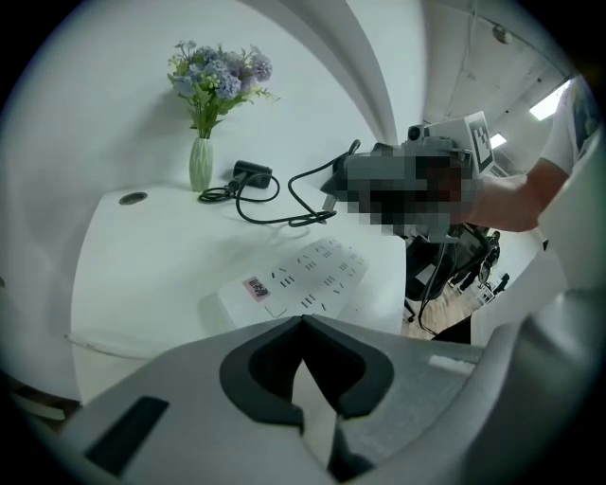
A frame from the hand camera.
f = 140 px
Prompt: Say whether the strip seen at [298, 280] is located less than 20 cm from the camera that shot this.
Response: yep

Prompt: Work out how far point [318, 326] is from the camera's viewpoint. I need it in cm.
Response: 8 cm from the camera.

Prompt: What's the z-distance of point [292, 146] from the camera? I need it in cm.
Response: 58 cm, roughly.

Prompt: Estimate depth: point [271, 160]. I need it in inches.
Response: That's 22 in.

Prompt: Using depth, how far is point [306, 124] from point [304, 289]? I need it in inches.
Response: About 29 in apart.

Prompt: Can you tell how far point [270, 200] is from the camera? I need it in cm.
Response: The camera is 37 cm from point [270, 200].

